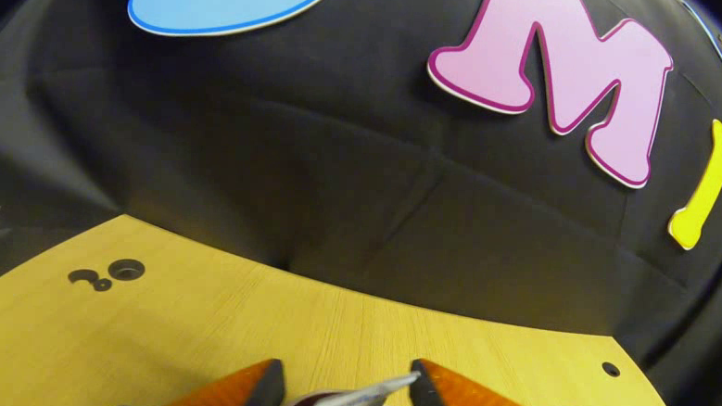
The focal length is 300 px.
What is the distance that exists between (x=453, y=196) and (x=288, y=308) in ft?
0.822

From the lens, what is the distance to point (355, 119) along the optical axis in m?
0.290

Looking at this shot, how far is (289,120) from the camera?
0.300 m

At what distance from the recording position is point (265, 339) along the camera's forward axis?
0.276 m

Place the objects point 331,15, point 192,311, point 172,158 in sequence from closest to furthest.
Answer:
point 331,15 → point 192,311 → point 172,158

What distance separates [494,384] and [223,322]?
341 millimetres

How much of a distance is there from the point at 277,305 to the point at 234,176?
0.627ft

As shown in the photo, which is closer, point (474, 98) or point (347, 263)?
point (474, 98)

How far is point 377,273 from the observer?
390 mm

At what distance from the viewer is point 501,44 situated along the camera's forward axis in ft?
0.758

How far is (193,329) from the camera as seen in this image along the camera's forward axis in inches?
9.90

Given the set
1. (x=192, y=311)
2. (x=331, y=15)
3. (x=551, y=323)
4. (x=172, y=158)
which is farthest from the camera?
(x=551, y=323)

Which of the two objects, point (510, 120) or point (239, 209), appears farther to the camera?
point (239, 209)

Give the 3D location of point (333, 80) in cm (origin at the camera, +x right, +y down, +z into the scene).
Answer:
(-2.6, -14.0, 27.3)

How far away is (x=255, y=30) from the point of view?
0.821 feet

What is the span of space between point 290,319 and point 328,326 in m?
0.048

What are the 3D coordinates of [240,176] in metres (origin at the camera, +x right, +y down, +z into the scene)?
(-0.147, -0.040, 0.343)

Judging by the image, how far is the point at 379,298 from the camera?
1.369ft

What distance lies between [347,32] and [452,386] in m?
0.323

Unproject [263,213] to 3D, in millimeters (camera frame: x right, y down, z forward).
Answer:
(-124, 14, 364)

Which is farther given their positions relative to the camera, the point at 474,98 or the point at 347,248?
the point at 347,248

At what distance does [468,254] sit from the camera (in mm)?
355

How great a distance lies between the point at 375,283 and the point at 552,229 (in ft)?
0.831
